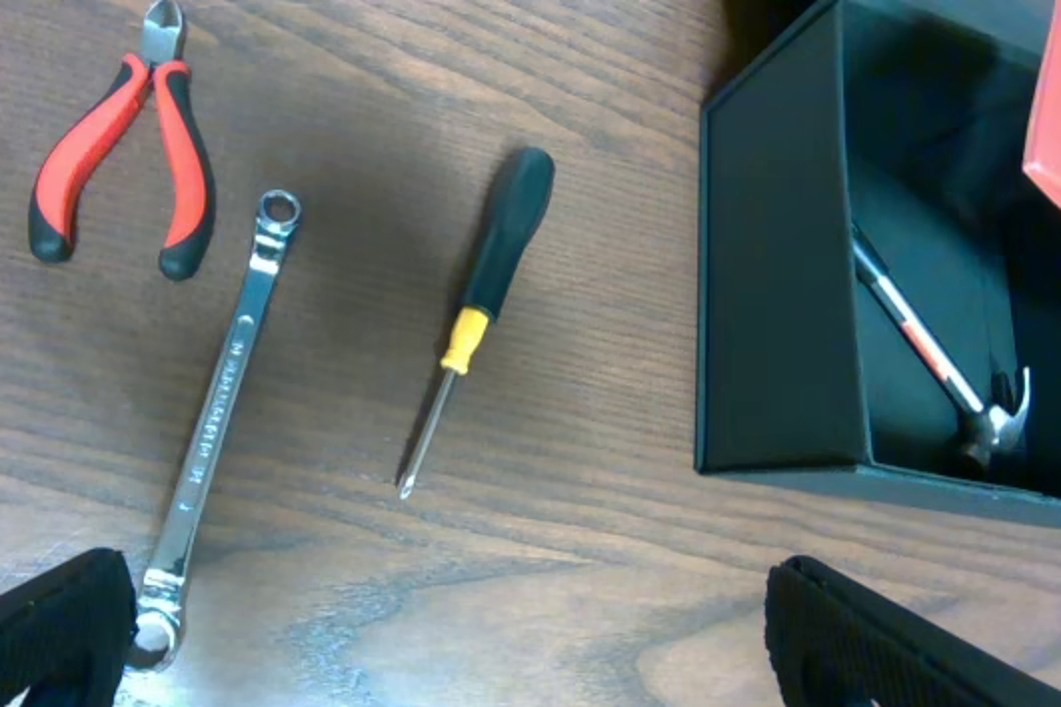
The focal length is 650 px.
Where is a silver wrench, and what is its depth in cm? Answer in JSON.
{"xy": [160, 598], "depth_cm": 20.3}
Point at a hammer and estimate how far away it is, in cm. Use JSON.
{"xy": [992, 426], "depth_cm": 30.8}
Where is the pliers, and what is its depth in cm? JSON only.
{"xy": [80, 150], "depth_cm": 22.0}
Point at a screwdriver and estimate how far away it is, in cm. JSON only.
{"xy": [524, 178], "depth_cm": 25.9}
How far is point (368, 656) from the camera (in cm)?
22.1
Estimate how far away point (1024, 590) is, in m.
0.31
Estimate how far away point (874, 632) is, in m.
0.07
